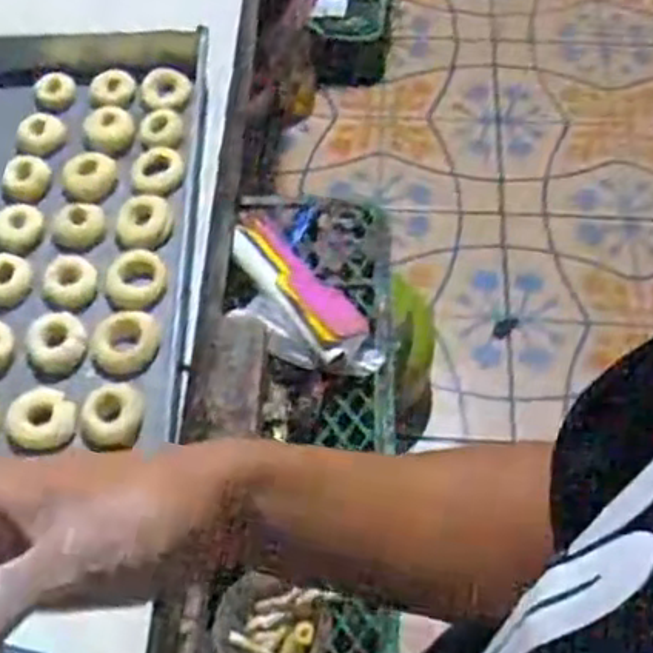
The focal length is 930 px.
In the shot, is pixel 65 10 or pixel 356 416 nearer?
pixel 356 416

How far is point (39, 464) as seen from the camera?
1.275 feet

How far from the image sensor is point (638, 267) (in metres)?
1.84

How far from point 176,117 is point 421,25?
4.720 feet

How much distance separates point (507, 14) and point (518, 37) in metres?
0.07

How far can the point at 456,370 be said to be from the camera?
1697 millimetres

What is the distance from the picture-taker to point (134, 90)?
0.79 meters

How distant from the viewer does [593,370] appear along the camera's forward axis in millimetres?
1713

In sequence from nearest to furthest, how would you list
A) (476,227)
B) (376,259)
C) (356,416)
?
1. (356,416)
2. (376,259)
3. (476,227)

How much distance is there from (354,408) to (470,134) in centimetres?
131.3

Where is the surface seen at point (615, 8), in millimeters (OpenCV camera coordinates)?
(718, -792, 2301)

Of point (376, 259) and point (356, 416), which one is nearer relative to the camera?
point (356, 416)

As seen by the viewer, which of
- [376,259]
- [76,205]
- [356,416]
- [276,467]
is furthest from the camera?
[376,259]

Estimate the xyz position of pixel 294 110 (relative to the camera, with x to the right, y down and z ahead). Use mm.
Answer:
(-66, -446, 1900)

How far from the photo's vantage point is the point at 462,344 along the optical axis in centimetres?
172.1

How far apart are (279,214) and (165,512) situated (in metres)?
0.59

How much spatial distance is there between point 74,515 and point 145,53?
53.3 centimetres

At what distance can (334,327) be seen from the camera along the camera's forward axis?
2.742 ft

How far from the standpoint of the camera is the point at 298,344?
846 millimetres

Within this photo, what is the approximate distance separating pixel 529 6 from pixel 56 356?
1908mm

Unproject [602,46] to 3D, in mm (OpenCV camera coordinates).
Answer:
(660, -669, 2213)

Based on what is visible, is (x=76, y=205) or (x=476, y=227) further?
(x=476, y=227)

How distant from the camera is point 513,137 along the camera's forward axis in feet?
6.60
